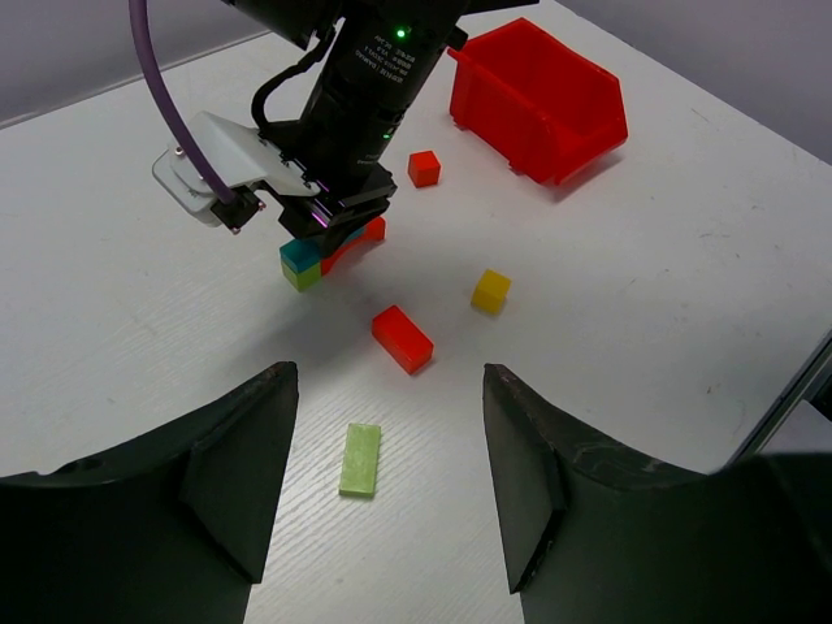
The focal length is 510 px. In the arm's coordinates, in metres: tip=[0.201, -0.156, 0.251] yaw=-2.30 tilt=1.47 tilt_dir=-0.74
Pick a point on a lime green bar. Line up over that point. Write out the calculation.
Lime green bar: at (359, 467)
Going straight down, the gripper lands at: (361, 533)
Error right in the image ≈ -0.004 m
Error up in the image ≈ 0.042 m
Image right, in the arm's axes = (cos(yaw), sin(yaw)) = (cos(-2.30), sin(-2.30)) = (-0.666, -0.746)
Image up, in the arm's axes = (-sin(yaw), cos(yaw)) = (0.746, -0.666)
Move = error right × image right + error up × image up = -0.004 × (-0.666, -0.746) + 0.042 × (0.746, -0.666) = (0.034, -0.025) m
Goal = tip + move = (0.201, -0.156) + (0.034, -0.025) = (0.235, -0.181) m
Length of the move = √(0.034² + (-0.025)²) = 0.042 m
Already lined up (within 0.02 m)? 0.042 ≥ 0.02, so no
